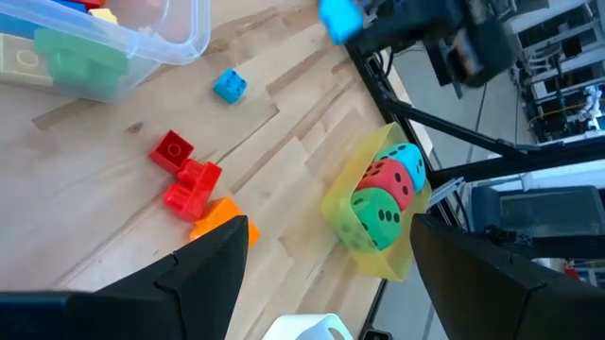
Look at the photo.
> So is the spot at pixel 135,166 further from the camera than 10 cm, would you say?
Yes.
> What's the as-the-crow-flies distance from the spot at pixel 300,311 to the spot at pixel 251,304? I need it in cm. Number only.
8.3
> What distance separates the spot at pixel 586,103 from the spot at pixel 64,109? I need it in cm. Number only.
614.2
> Tell me by how much the spot at pixel 319,101 is farther from the camera than the spot at pixel 64,109. I need it in cm. Number only.
27.3
> Roughly how far is the spot at pixel 43,73 from the spot at pixel 319,101 in the actual scene? I need it in cm. Number only.
38.7
> What is the depth value of the spot at pixel 300,311? I need it in cm. Number only.
42.5
